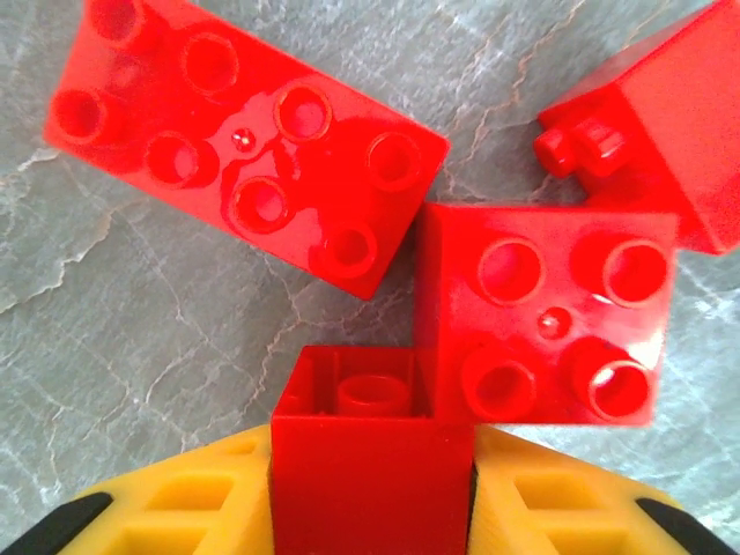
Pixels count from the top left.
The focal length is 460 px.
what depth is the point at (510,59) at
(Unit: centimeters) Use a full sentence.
The distance from the camera to the point at (510,59) is 9.1 centimeters.
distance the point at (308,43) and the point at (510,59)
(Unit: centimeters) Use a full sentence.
From the point at (308,43) to the point at (510,59) it is 4.1 centimeters.
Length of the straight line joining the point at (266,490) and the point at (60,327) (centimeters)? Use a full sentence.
Measured in 3D, the distance from the point at (266,490) to the point at (60,327) is 7.0 centimeters.
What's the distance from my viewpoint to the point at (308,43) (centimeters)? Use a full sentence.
In camera coordinates, the point at (308,43) has a depth of 9.1 centimeters.
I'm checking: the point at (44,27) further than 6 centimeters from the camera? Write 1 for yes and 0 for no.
1
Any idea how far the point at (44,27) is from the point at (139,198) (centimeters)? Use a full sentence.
The actual distance between the point at (44,27) and the point at (139,198) is close to 3.8 centimeters.
